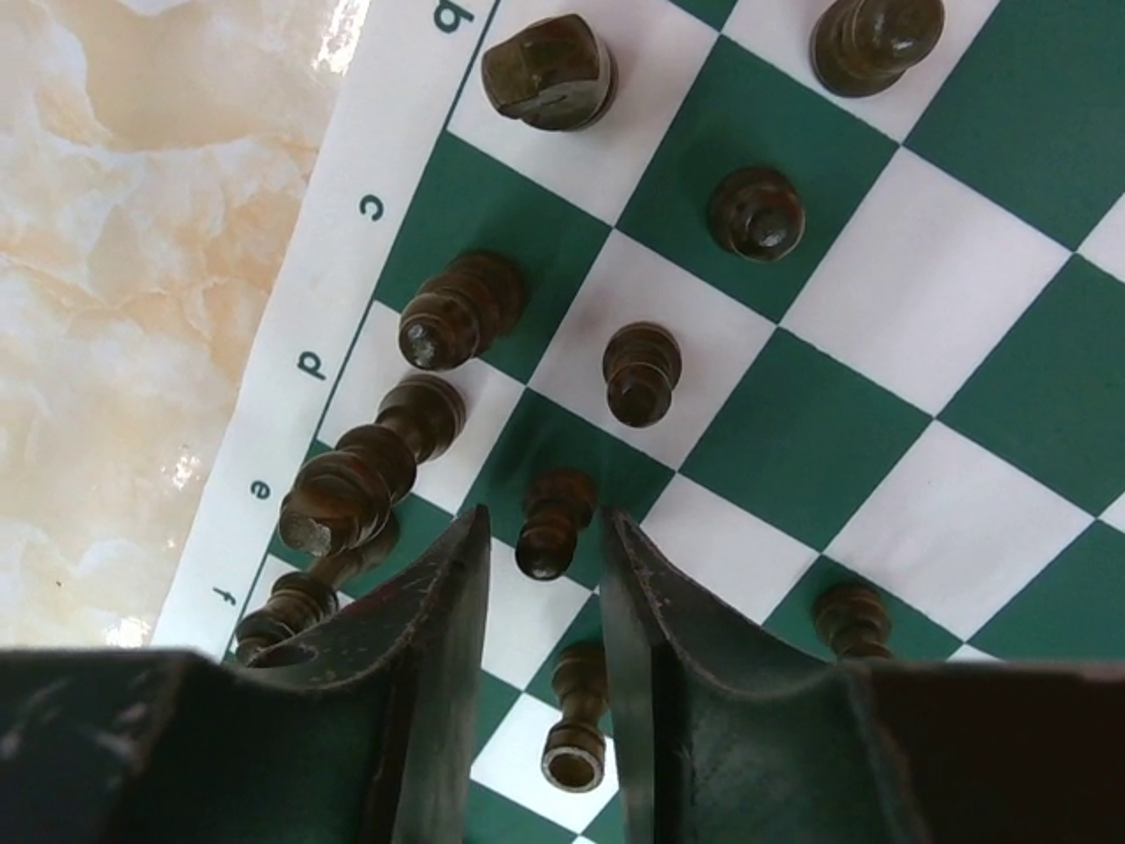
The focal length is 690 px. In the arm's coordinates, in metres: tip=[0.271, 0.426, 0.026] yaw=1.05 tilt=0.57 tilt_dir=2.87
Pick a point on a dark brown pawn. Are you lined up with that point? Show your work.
Dark brown pawn: pixel (559, 500)
Spot straight below the gripper: (545, 521)
Error right in the picture: about 0.004 m
Error up in the picture: about 0.007 m
Picture right, in the arm's axes = (cos(yaw), sin(yaw)) = (cos(1.05), sin(1.05)) = (0.498, 0.867)
Picture up, in the arm's axes = (-sin(yaw), cos(yaw)) = (-0.867, 0.498)
Move = error right * picture right + error up * picture up = 0.004 * (0.498, 0.867) + 0.007 * (-0.867, 0.498) = (-0.004, 0.007) m
Goal = tip + move = (0.271, 0.426) + (-0.004, 0.007) = (0.267, 0.433) m
Length of the move = sqrt((-0.004)^2 + 0.007^2) = 0.008 m
Lined up (within 0.02 m)? 0.008 < 0.02, so yes
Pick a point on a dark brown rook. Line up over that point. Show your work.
Dark brown rook: pixel (575, 742)
Spot straight below the gripper: (545, 521)
Error right in the picture: about 0.010 m
Error up in the picture: about -0.042 m
Picture right, in the arm's axes = (cos(yaw), sin(yaw)) = (cos(1.05), sin(1.05)) = (0.498, 0.867)
Picture up, in the arm's axes = (-sin(yaw), cos(yaw)) = (-0.867, 0.498)
Move = error right * picture right + error up * picture up = 0.010 * (0.498, 0.867) + (-0.042) * (-0.867, 0.498) = (0.041, -0.012) m
Goal = tip + move = (0.271, 0.426) + (0.041, -0.012) = (0.312, 0.414) m
Length of the move = sqrt(0.041^2 + (-0.012)^2) = 0.043 m
Lined up before moving (within 0.02 m)? 0.043 >= 0.02, so no
